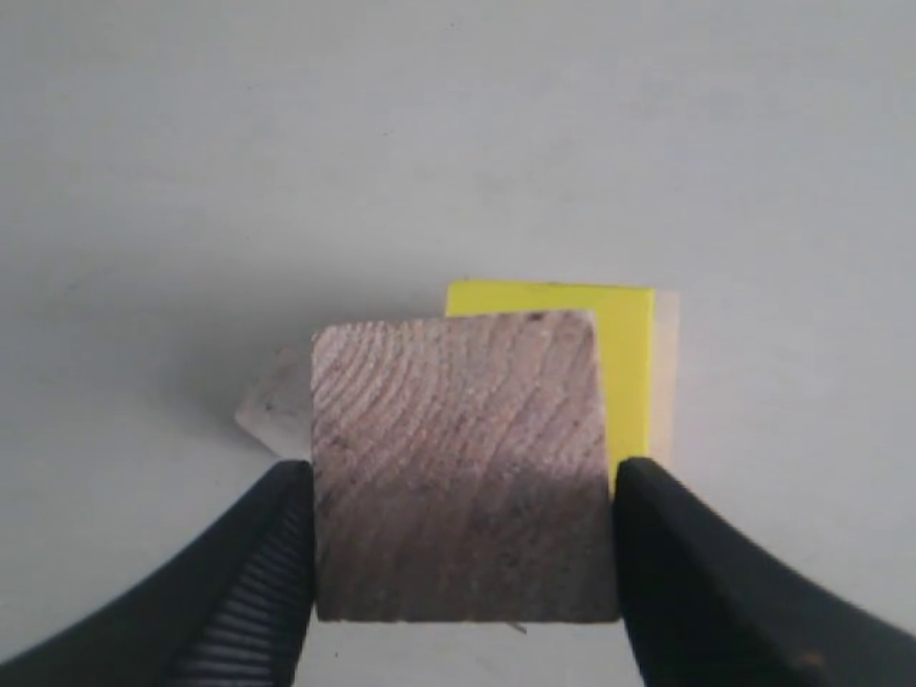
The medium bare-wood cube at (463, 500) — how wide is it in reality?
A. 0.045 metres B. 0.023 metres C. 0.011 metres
A.
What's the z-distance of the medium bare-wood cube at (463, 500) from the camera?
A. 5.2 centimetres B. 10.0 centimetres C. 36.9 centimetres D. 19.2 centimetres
B.
